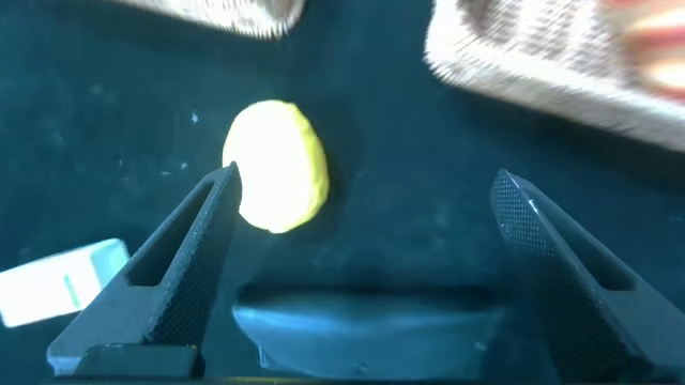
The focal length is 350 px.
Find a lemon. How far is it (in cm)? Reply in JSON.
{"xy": [272, 145], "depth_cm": 20.3}
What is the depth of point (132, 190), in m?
0.273
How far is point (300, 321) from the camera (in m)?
0.230
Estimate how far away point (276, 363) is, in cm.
24.4
